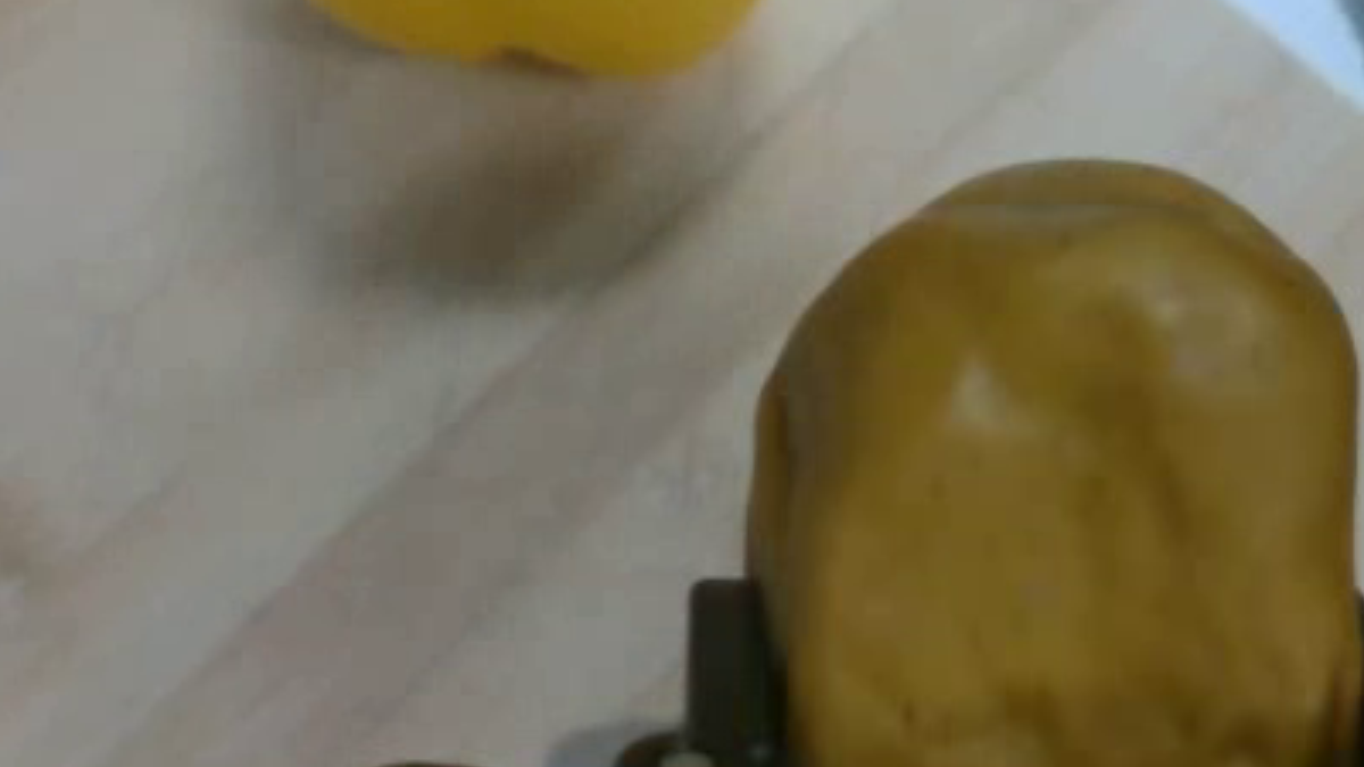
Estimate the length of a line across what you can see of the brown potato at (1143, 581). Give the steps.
Actual size ≈ 4.6 cm
Endpoints: (758, 581), (1352, 581)
Size in the image = 1352 − 758 = 594 px
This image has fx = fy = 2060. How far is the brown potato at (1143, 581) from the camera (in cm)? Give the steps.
Depth = focal length × actual size / size in the image = 2060 × 4.6 / 594 = 16.0 cm
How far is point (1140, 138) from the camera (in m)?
0.309
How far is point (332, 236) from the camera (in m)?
0.308
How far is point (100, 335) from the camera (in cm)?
30.5
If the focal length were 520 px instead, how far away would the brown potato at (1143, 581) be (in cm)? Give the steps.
Depth = focal length × actual size / size in the image = 520 × 4.6 / 594 = 4.0 cm
